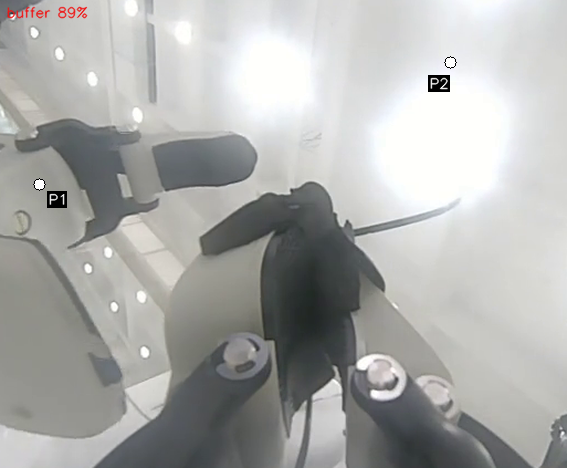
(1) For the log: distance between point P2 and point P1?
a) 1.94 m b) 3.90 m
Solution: b)
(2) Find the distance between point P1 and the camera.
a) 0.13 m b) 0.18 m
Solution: b)
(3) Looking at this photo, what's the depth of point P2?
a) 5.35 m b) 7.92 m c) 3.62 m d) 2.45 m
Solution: c)
